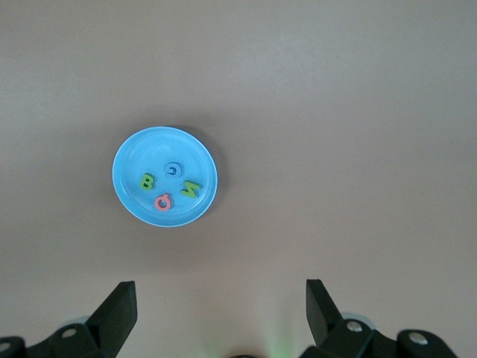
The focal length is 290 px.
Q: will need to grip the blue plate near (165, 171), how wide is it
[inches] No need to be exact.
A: ~8 inches
